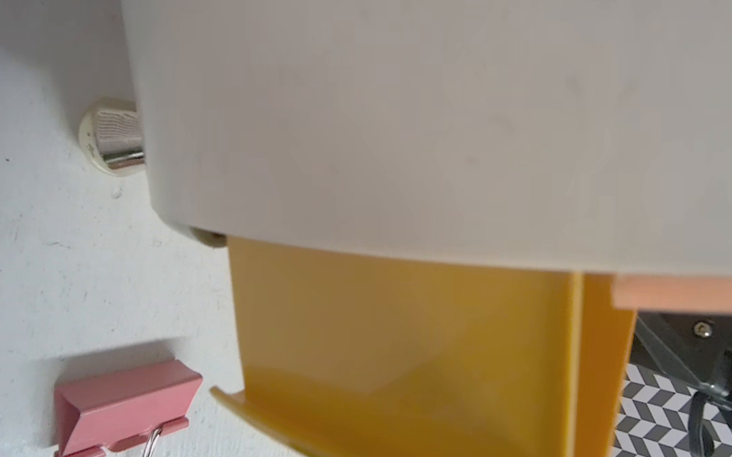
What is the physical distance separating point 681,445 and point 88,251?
0.83 m

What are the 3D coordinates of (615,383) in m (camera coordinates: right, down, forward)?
(0.035, 0.021, 0.067)

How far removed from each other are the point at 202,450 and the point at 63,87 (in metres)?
0.17

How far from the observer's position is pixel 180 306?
0.21 meters

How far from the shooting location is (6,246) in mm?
151

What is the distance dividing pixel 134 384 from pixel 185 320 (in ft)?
0.12

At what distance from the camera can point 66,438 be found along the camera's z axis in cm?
16.7

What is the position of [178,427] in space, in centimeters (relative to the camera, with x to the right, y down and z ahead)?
(-8.4, 8.4, 20.4)

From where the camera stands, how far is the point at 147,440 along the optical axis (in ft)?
0.63

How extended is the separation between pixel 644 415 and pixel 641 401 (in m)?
0.02

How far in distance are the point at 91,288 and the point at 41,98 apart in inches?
2.70

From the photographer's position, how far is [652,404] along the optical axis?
722 mm

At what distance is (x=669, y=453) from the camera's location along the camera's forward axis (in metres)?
0.71

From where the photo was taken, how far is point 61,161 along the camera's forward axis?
0.16 m

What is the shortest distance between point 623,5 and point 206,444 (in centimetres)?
25.1

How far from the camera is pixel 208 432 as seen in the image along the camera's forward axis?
235 mm

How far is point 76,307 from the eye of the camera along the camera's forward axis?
6.81 inches

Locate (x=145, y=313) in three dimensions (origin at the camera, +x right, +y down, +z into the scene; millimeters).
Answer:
(-96, 35, 198)
